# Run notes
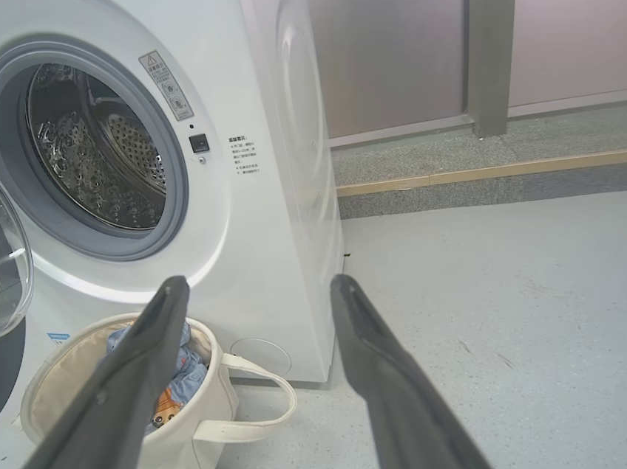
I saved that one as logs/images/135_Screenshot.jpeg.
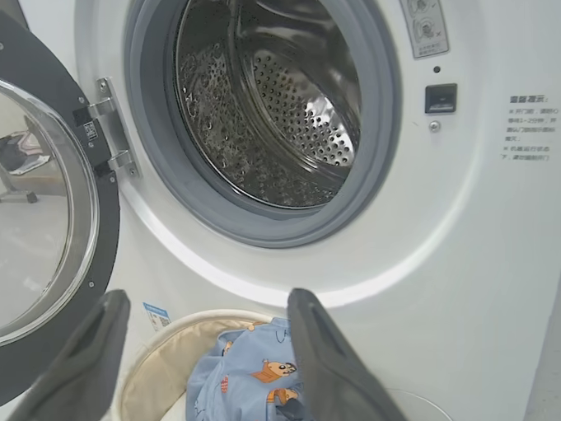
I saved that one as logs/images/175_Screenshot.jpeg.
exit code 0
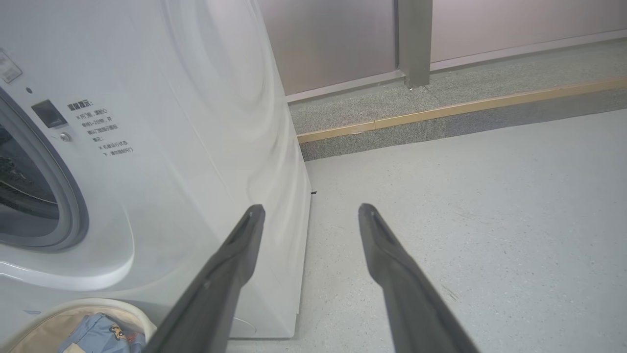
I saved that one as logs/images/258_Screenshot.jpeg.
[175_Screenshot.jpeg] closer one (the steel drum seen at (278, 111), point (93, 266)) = Point (93, 266)
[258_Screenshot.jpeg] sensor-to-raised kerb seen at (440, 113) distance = 0.816 meters
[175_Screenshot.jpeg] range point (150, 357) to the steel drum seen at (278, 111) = 0.528 meters
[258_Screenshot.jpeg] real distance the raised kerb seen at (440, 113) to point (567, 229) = 0.474 meters
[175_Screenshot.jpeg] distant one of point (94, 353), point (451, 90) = Point (451, 90)
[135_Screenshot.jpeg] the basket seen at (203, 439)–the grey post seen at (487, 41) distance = 1.229 meters
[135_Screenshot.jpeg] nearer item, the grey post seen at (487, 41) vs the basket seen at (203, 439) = The basket
